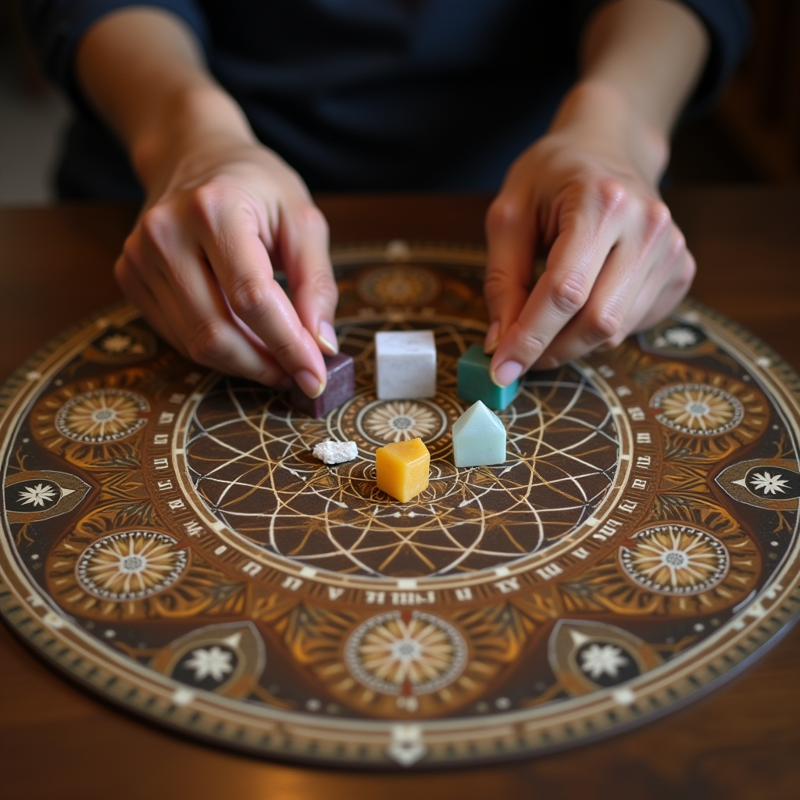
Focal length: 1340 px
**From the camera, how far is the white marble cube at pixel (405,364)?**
484 mm

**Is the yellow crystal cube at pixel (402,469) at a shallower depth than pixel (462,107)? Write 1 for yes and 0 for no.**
1

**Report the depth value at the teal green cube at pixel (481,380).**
481 mm

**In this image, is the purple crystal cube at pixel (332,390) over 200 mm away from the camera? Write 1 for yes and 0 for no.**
1

